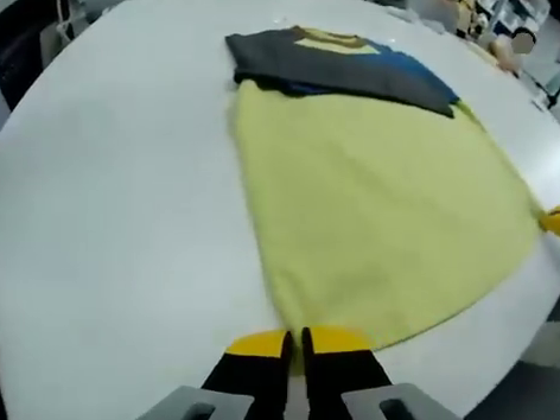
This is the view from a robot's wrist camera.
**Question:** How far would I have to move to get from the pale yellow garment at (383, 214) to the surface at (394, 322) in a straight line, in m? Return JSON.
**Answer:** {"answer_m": 0.074}

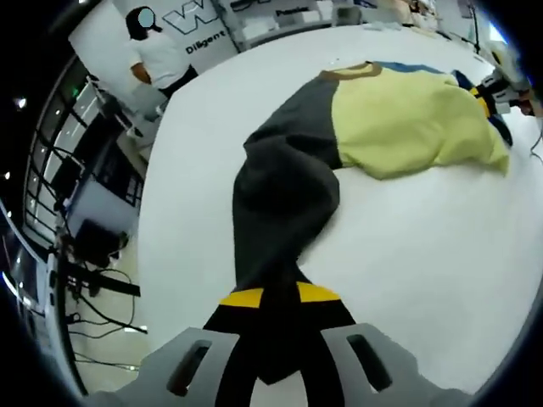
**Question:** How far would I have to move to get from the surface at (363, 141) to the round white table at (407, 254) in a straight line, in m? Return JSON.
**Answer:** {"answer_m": 0.114}

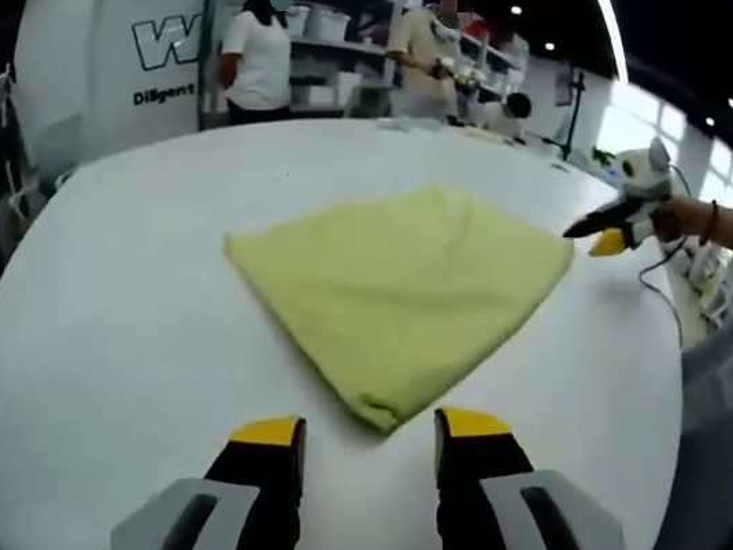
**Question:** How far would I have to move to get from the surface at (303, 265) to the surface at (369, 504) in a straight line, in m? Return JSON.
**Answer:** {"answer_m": 0.178}

